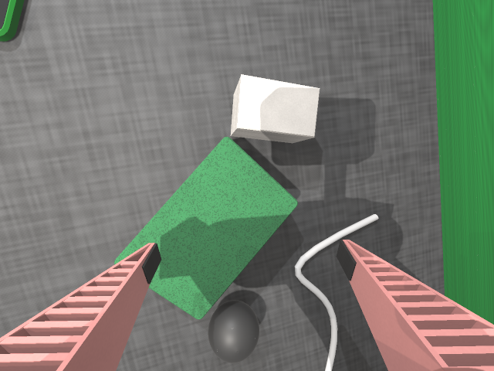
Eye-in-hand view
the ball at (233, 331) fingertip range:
3.7in
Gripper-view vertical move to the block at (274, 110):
up
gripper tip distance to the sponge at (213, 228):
1.9in
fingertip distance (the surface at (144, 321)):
5.7in
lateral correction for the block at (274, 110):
right
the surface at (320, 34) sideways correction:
right by 2.6in
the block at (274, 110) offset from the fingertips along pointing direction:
2.8in
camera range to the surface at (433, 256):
9.2in
